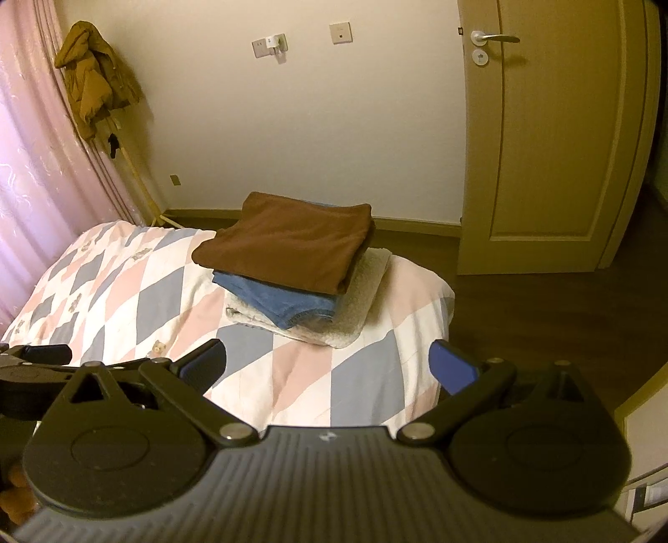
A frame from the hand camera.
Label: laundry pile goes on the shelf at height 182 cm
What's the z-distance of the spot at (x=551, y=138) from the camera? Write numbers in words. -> thirty-four inches
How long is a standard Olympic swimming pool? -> 50 metres
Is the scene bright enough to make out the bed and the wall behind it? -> Yes, the room is lit well enough to see both clearly.
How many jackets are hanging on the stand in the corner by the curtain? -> There is one jacket hanging on the stand.
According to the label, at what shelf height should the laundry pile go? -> The laundry pile should go on the shelf at 182 cm.
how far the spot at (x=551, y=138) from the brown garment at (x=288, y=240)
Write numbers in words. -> forty-one inches
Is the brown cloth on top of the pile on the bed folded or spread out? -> The brown cloth is folded.
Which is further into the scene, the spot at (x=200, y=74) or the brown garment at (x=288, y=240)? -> the spot at (x=200, y=74)
